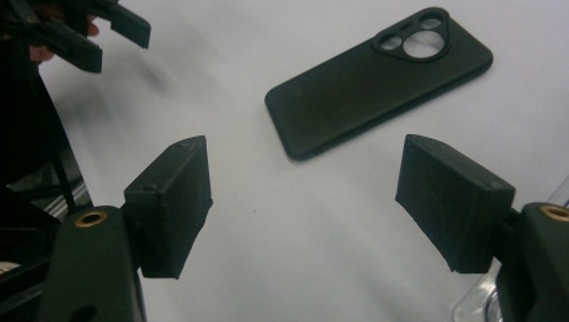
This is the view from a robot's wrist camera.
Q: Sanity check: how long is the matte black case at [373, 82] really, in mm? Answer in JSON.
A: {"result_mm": 161}
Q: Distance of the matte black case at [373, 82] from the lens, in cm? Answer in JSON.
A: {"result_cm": 22.4}
